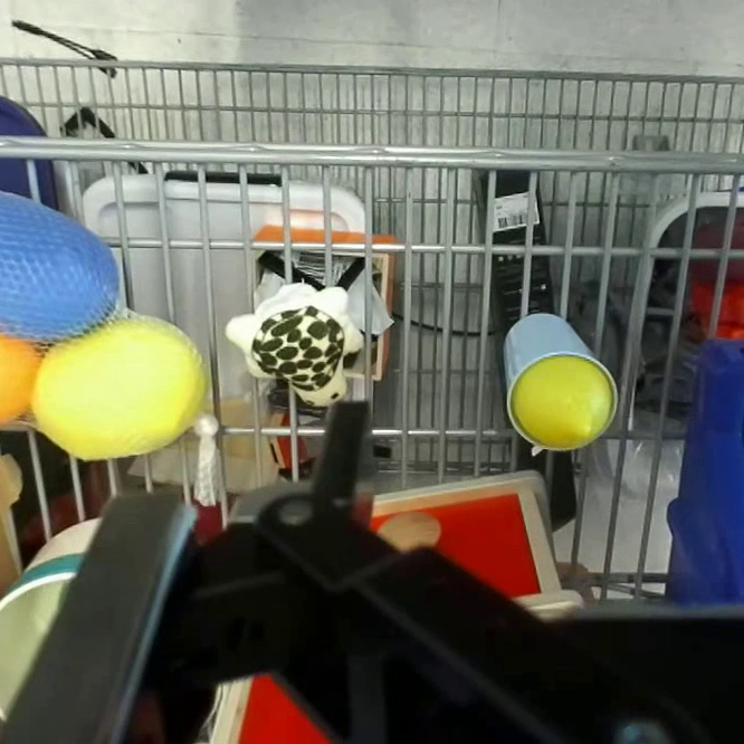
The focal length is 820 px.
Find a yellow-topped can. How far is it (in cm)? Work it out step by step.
Position in the image: (562, 387)
Edges: (509, 419), (591, 352)
Size in the image = √((591 - 509)² + (419 - 352)²) = 106 px
Physical size ≈ 4.7 cm
Distance = focal length × physical size / size in the image = 820 × 4.7 / 106 = 36.4 cm
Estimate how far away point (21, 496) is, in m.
0.453
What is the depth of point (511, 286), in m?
0.906
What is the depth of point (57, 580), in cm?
40.2
